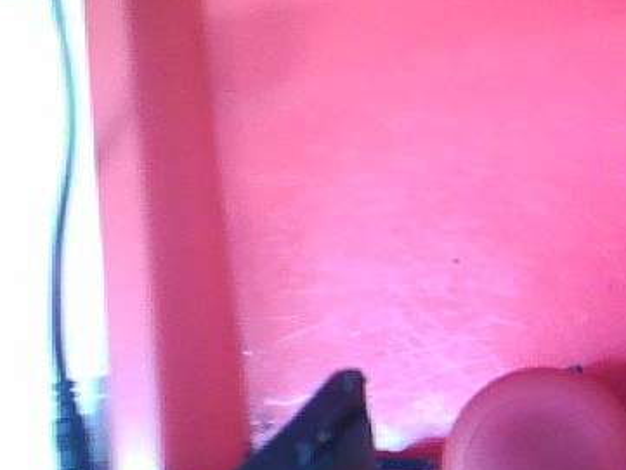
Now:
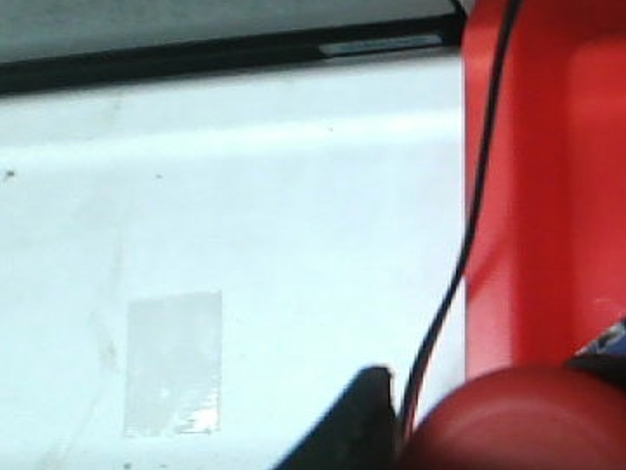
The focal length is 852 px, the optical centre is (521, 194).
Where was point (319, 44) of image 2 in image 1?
out of view
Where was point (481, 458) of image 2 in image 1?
moved
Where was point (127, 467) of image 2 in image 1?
out of view
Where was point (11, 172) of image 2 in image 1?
out of view
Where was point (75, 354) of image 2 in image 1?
out of view
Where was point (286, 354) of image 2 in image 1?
out of view
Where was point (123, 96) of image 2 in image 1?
out of view
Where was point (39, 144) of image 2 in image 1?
out of view
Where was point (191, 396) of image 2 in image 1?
out of view
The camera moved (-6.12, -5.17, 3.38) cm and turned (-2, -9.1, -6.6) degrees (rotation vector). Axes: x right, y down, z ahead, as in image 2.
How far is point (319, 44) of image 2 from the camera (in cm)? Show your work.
In image 1: out of view, so can't triangulate
Estimated depth ≈ 27.1 cm
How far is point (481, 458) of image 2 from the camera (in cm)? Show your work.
In image 1: it moved, so can't triangulate
Estimated depth ≈ 9.2 cm
